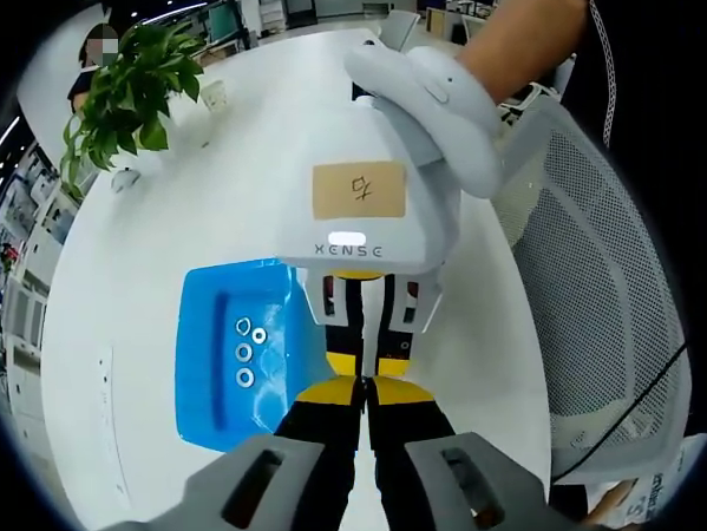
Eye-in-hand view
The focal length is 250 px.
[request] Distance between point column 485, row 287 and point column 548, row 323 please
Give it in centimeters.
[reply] 11.3 centimetres.
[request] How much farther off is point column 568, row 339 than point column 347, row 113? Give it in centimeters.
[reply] 13.4 centimetres.
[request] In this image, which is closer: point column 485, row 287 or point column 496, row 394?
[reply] Point column 496, row 394.
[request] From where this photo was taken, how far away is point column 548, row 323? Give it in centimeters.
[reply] 23.3 centimetres.
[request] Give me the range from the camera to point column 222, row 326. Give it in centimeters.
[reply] 23.7 centimetres.
